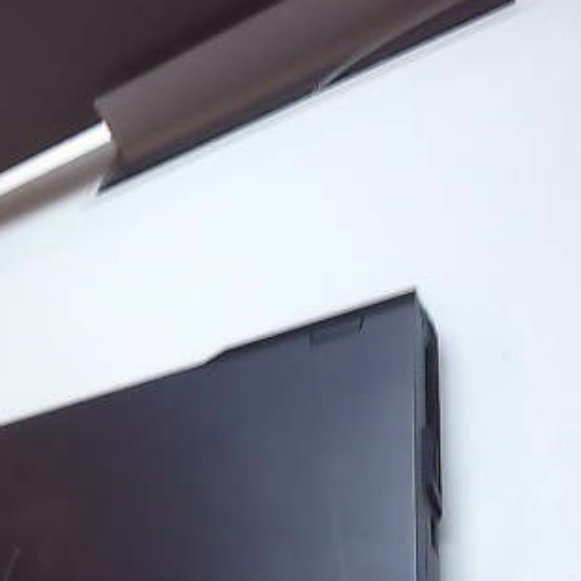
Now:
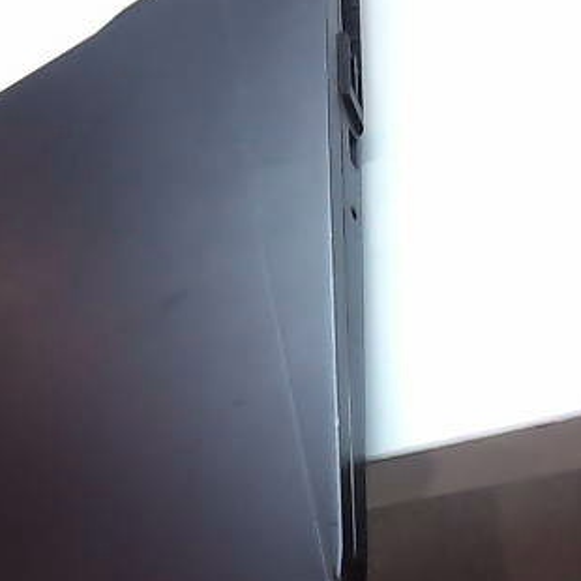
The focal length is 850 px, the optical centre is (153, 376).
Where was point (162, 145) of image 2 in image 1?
[257, 490]
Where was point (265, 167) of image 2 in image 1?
[353, 541]
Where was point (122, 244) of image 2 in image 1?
[214, 576]
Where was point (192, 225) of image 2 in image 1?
[282, 577]
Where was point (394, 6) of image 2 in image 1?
[469, 409]
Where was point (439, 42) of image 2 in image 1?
[509, 454]
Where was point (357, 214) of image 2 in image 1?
out of view
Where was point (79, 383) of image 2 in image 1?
out of view
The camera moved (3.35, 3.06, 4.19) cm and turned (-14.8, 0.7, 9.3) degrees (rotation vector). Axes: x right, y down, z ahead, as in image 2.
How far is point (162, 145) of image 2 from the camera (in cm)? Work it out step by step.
In image 1: (257, 490)
Lens distortion: small
Corrected for the turn = (257, 490) rotated by (14.8, -0.7, -9.3) degrees = (246, 253)
Shift in y = 253 - 145 = 108 px
Pixels from centre = 253 - 376 = -123 px
Depth = (focal length × move down - pixels from centre × move ahead) / shift = (850 × 3.06 - (-123) × 4.19) / 108 = (2601 - (-515.37)) / 108 = 3116.37 / 108 = 28.9 cm
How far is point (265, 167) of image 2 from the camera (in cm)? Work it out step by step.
In image 1: (353, 541)
Lens distortion: small
Corrected for the turn = (353, 541) rotated by (14.8, -0.7, -9.3) degrees = (346, 287)
Shift in y = 287 - 167 = 120 px
Pixels from centre = 287 - 376 = -89 px
Depth = (focal length × move down - pixels from centre × move ahead) / shift = (850 × 3.06 - (-89) × 4.19) / 120 = (2601 - (-372.91)) / 120 = 2973.91 / 120 = 24.8 cm
